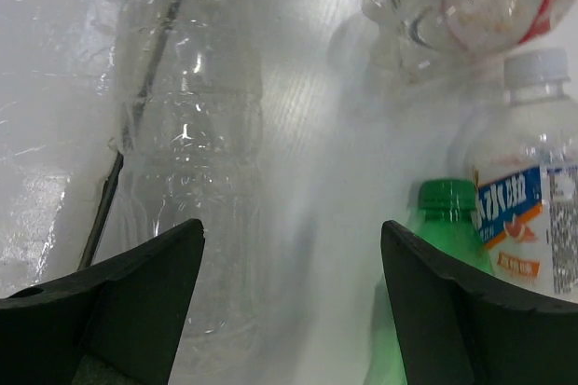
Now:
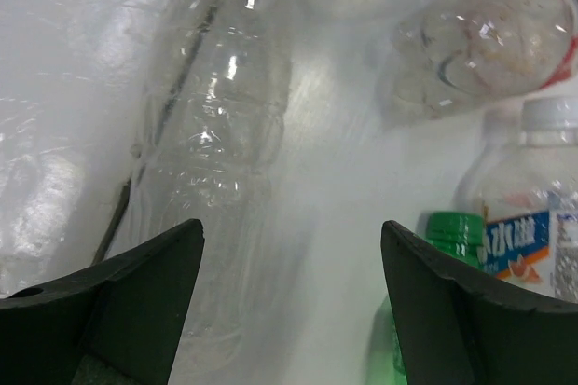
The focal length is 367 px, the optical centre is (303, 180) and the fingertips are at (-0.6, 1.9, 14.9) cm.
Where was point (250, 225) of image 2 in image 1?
[248, 217]
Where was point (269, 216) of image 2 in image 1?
[265, 204]
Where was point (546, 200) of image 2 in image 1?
[535, 156]
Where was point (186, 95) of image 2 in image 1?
[162, 96]
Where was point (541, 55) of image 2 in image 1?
[515, 7]
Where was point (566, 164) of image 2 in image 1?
[552, 118]
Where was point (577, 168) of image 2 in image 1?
[564, 120]
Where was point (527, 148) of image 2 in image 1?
[512, 107]
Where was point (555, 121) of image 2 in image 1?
[538, 75]
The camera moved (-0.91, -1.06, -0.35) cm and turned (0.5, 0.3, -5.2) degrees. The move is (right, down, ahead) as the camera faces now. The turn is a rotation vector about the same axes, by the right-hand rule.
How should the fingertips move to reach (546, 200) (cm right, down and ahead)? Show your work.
Match in image 1: (535, 156)
Lens distortion: small
With the camera's turn undone = (535, 156) rotated by (-0.5, -0.3, 5.2) degrees = (533, 180)
Shift in y = 180 - 200 = -20 px
Pixels from centre = 180 - 180 = 0 px
Depth = (focal length * move down - pixels from centre * move ahead) / shift = (367 * (-1.06) - 0 * (-0.35)) / (-20) = (-389.02 - 0) / (-20) = -389.02 / (-20) = 19.5 cm
Right of the camera ≈ 13.1 cm
Down from the camera ≈ 1.1 cm
Offset = (right, down, depth) - fingertips = (13.1, 1.1, 19.5) - (-0.6, 1.9, 14.9) = (13.7, -0.8, 4.6) cm
Between the fingers? no
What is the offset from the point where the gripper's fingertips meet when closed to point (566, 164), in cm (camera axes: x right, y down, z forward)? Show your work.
Match in image 1: (552, 118)
Lens distortion: small
With the camera's turn undone = (552, 118) rotated by (-0.5, -0.3, 5.2) degrees = (553, 144)
Shift in y = 144 - 164 = -20 px
Pixels from centre = 144 - 180 = -36 px
Depth = (focal length * move down - pixels from centre * move ahead) / shift = (367 * (-1.06) - (-36) * (-0.35)) / (-20) = (-389.02 - 12.6) / (-20) = -401.62 / (-20) = 20.1 cm
Right of the camera ≈ 14.6 cm
Down from the camera ≈ -0.9 cm
Offset = (right, down, depth) - fingertips = (14.6, -0.9, 20.1) - (-0.6, 1.9, 14.9) = (15.2, -2.8, 5.2) cm
Between the fingers? no
